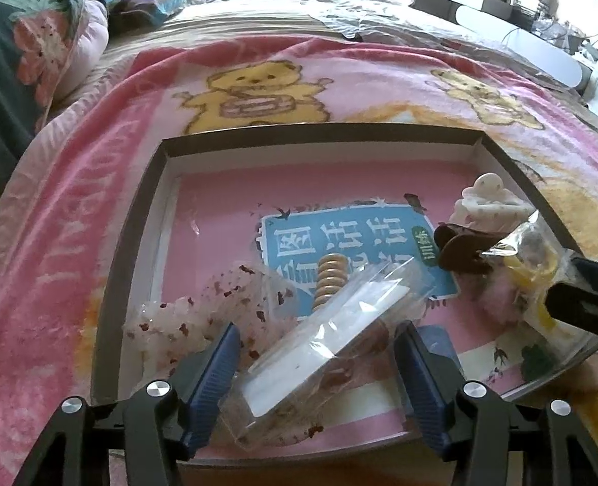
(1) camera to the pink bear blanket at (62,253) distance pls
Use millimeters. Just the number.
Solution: 201
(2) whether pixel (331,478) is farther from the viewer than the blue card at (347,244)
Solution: Nope
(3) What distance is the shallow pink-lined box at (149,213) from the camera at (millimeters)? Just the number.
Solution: 200
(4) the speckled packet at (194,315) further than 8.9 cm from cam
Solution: Yep
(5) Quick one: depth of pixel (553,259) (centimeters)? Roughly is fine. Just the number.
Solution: 14
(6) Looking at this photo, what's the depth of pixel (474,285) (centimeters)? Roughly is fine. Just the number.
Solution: 18
